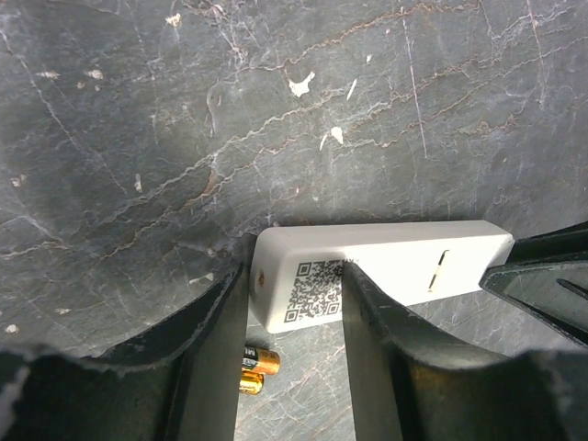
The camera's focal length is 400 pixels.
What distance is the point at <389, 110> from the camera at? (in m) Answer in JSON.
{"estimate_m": 0.163}
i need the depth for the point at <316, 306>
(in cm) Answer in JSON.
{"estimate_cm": 15.2}
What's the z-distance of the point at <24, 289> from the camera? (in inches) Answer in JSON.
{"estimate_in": 4.5}
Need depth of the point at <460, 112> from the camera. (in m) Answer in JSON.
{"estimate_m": 0.187}
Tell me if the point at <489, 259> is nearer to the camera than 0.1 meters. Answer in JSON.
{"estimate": false}
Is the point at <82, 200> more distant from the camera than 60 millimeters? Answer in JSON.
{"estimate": true}
